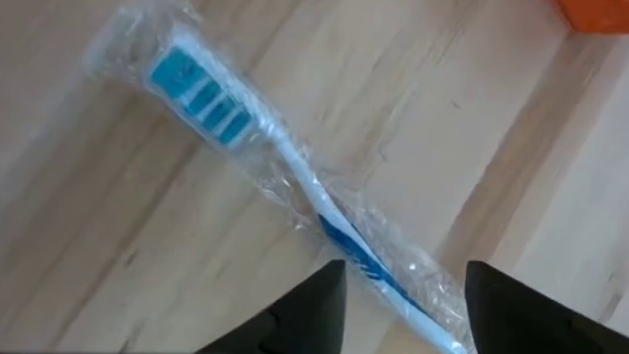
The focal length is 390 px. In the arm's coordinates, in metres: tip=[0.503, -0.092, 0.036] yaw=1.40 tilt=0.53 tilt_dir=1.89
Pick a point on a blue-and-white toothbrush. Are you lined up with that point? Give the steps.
Blue-and-white toothbrush: at (359, 250)
Spot straight below the gripper: (349, 248)
Offset right in the image ~ 0.004 m
Offset up in the image ~ -0.001 m
Image right, in the arm's axes = (cos(yaw), sin(yaw)) = (cos(1.40), sin(1.40)) = (0.170, 0.985)
Image up, in the arm's axes = (-sin(yaw), cos(yaw)) = (-0.985, 0.170)
Move = offset right * image right + offset up * image up = 0.004 * (0.170, 0.985) + (-0.001) * (-0.985, 0.170) = (0.002, 0.004) m
New position = tip + move = (0.503, -0.092) + (0.002, 0.004) = (0.505, -0.088) m
Distance to move = sqrt(0.002**2 + 0.004**2) = 0.004 m
Lined up (within 0.02 m)? 0.004 < 0.02, so yes
